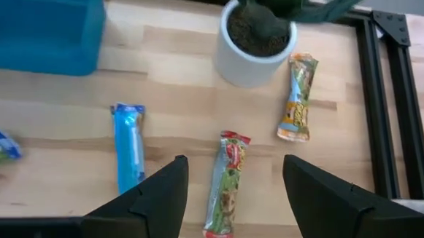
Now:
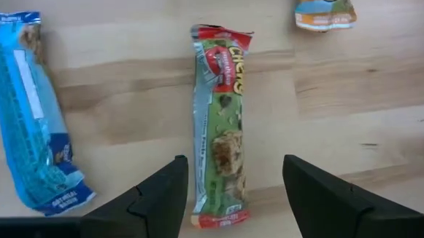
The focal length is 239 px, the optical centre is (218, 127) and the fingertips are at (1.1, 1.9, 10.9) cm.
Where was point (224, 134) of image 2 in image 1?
[227, 189]
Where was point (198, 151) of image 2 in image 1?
[212, 196]
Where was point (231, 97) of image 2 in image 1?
[235, 171]
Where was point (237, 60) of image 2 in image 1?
[241, 152]
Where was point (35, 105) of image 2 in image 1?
[136, 156]
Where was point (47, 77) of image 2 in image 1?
[142, 141]
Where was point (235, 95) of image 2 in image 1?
[237, 170]
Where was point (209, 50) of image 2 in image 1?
[228, 144]
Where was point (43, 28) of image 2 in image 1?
[143, 113]
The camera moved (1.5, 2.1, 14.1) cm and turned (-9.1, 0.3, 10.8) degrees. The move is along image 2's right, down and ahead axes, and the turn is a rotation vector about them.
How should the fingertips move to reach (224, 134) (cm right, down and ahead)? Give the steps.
In image 1: (227, 189)
Lens distortion: small, but the parallax is too slight for a reliable depth
Depth ~ 14.4 cm
Right of the camera = (x - centre x) * depth / focal length = (224 - 218) * 14.4 / 239 = 0.4 cm
Down from the camera = (y - centre y) * depth / focal length = (134 - 127) * 14.4 / 239 = 0.4 cm
From the fingertips = (right, down, depth) - fingertips = (0.4, 0.4, 14.4) - (1.1, 1.9, 10.9) = (-0.7, -1.5, 3.5) cm
Would closing now pinch that exact spot? no
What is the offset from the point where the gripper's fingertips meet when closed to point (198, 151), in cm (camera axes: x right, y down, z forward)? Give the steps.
In image 1: (212, 196)
Lens distortion: small, but the parallax is too slight for a reliable depth
Depth ~ 15.0 cm
Right of the camera = (x - centre x) * depth / focal length = (198 - 218) * 15.0 / 239 = -1.3 cm
Down from the camera = (y - centre y) * depth / focal length = (151 - 127) * 15.0 / 239 = 1.5 cm
From the fingertips = (right, down, depth) - fingertips = (-1.3, 1.5, 15.0) - (1.1, 1.9, 10.9) = (-2.4, -0.4, 4.1) cm
Would closing now pinch that exact spot? no
